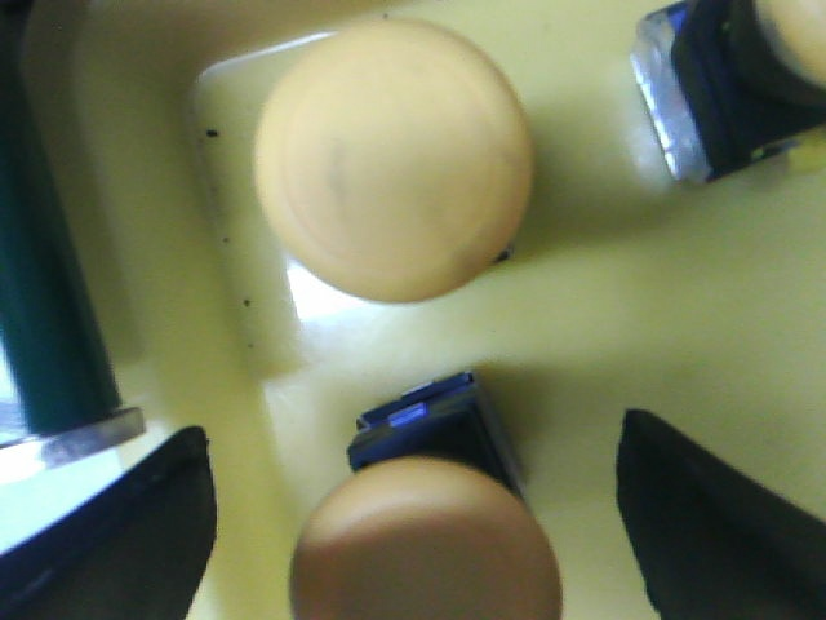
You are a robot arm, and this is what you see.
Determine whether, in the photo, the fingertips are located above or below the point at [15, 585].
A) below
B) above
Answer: B
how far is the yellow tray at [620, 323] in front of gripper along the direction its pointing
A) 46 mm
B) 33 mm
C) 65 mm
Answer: A
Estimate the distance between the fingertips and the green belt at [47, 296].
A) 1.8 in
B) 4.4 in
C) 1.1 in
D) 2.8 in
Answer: D
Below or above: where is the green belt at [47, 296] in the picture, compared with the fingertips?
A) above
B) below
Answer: A
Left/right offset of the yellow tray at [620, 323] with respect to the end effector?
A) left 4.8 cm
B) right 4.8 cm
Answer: B
